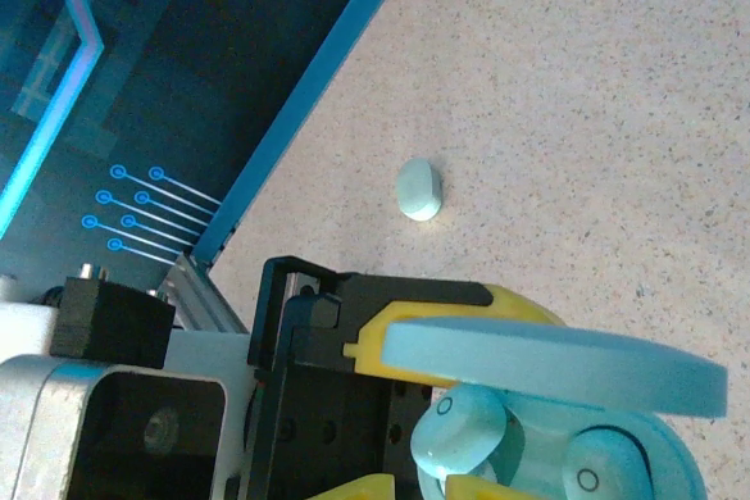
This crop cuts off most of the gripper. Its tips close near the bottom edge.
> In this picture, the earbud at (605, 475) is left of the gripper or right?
Right
